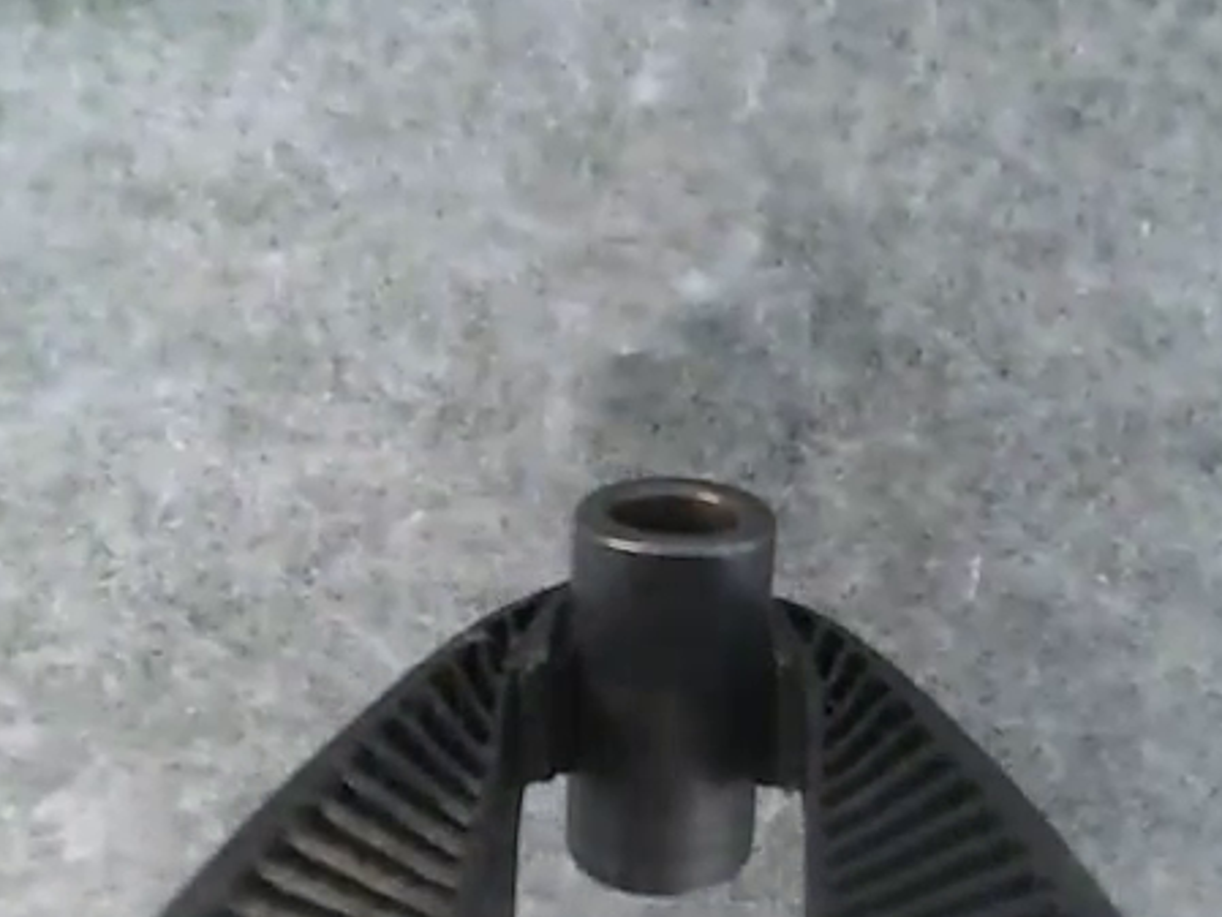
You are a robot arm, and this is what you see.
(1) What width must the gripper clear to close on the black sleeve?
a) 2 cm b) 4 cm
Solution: a
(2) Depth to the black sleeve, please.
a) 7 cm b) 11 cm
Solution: b
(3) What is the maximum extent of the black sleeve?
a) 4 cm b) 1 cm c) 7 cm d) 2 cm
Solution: a
